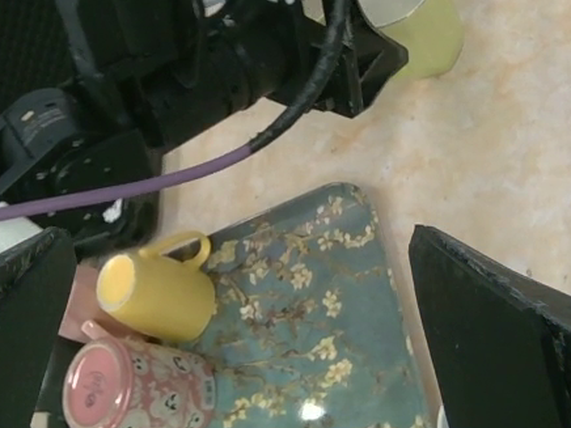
How far across, left or right, is the floral tray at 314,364 from the jaws? Give it in metres.
Answer:
Right: 0.057 meters
How far across, left or right, is the pink mug at 125,390 from the jaws? Give it in metres.
Answer:
Left: 0.104 meters
How far across, left or right, is the yellow mug at 155,289 from the jaws? Give it in metres.
Answer:
Left: 0.091 meters
Distance the end effector must still advance to draw even with the floral tray? Give it in metres.
Answer:
0.104 meters
What advance is still needed to bring the fingertips level with the pink mug at 125,390? Give it in metres.
Answer:
0.074 meters
What distance separates the yellow mug at 155,289 from the camera? Give it in metres.
Answer:
0.537 meters
